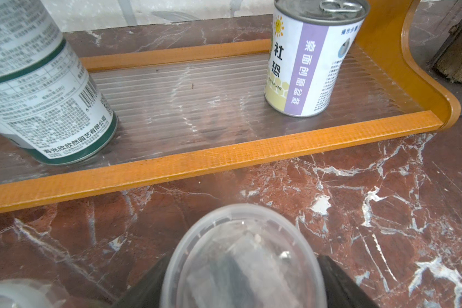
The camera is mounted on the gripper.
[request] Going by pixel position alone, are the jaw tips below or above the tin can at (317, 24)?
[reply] Below.
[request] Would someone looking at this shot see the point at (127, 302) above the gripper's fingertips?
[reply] No.
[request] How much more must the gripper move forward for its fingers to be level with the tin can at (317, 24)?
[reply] 9.7 centimetres.
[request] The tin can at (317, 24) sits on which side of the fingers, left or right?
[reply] Right.
